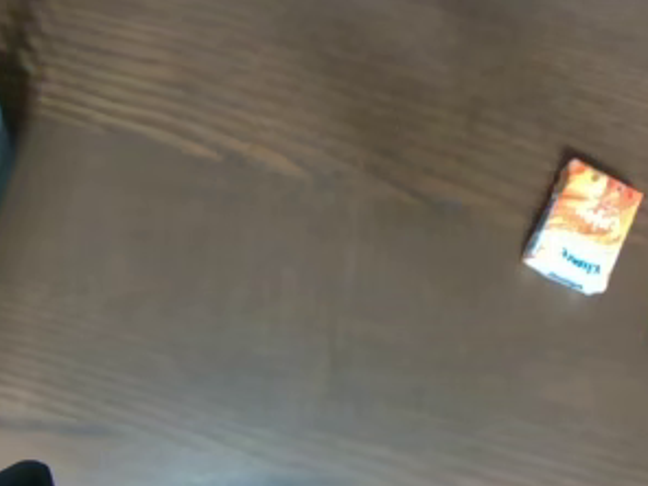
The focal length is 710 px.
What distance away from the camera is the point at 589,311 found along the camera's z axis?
0.461m

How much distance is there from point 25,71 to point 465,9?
11.85 inches

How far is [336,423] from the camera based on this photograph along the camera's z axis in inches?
17.76

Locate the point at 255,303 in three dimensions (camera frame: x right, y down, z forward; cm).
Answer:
(-4.3, 3.9, 46.4)

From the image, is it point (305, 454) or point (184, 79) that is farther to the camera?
point (184, 79)

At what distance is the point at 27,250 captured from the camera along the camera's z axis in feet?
1.543

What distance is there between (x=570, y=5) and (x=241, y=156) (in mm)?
258

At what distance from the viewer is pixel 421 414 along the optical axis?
1.481 feet

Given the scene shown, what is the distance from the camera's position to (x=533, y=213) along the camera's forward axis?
47.3 cm

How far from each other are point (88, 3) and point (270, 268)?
22.0cm

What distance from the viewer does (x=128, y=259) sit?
1.539 feet

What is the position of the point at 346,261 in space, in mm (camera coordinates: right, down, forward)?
(16, 12, 468)

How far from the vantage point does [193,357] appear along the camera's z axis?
1.505 ft

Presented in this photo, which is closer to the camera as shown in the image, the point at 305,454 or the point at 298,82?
the point at 305,454

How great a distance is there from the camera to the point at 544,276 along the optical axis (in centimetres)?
46.5

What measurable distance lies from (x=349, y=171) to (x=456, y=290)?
0.106 metres

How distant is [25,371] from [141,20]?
24.1cm

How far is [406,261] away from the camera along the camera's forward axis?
1.535 feet

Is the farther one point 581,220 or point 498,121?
point 498,121

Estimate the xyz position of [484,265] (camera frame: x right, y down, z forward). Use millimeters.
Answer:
(108, 15, 467)
